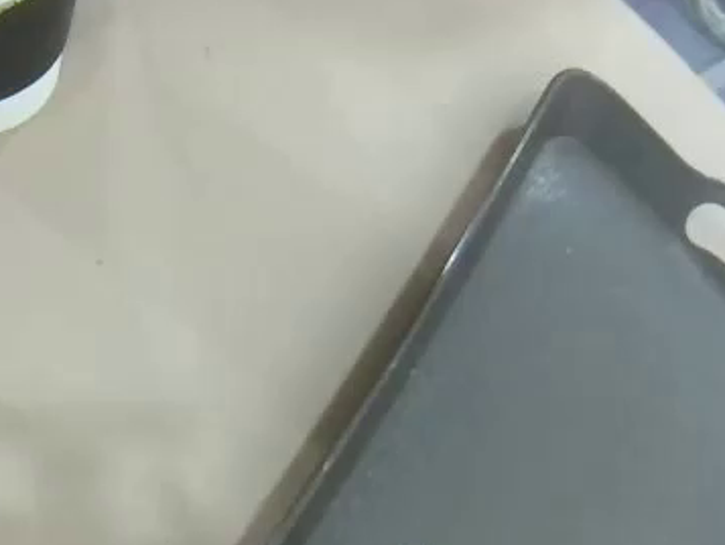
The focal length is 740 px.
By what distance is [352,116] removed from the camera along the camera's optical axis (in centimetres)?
29.9

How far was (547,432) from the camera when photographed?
0.967 ft

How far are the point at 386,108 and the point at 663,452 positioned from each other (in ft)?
0.65

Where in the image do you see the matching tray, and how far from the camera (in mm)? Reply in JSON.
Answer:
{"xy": [624, 456], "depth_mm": 308}

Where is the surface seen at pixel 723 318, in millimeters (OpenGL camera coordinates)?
(191, -19, -356)

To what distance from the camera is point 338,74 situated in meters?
0.30

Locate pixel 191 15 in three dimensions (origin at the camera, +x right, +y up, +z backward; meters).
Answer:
(-0.067, 0.106, -0.283)

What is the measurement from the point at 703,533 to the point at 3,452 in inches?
12.31

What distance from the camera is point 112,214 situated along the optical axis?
251 mm

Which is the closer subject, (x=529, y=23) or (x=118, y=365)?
(x=118, y=365)

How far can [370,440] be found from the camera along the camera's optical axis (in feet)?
0.86

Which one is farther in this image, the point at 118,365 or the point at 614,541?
the point at 614,541

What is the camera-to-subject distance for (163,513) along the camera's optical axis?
23.1cm

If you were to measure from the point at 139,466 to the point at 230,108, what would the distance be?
0.14 m

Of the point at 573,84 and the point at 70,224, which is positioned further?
the point at 573,84

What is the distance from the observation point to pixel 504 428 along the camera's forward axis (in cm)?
28.7

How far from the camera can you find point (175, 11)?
0.923ft
